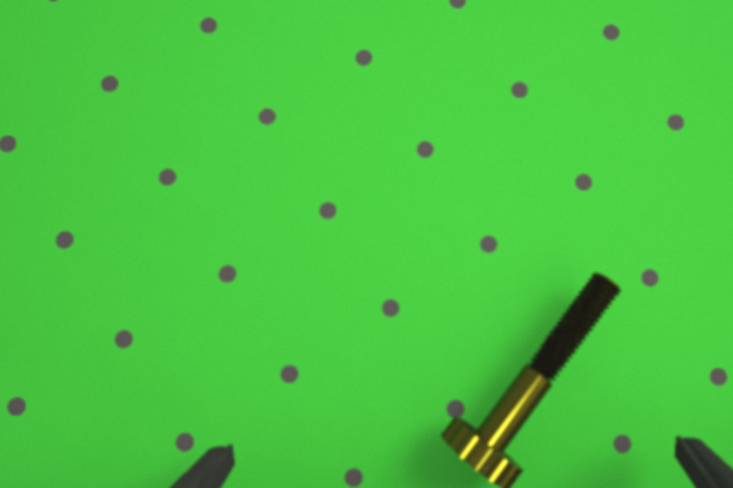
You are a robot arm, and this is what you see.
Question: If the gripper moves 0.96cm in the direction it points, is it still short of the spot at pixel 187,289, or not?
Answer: Yes.

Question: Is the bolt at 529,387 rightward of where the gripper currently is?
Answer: Yes.

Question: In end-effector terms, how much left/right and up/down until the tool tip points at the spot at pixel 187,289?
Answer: 6.5cm left and 3.0cm up.

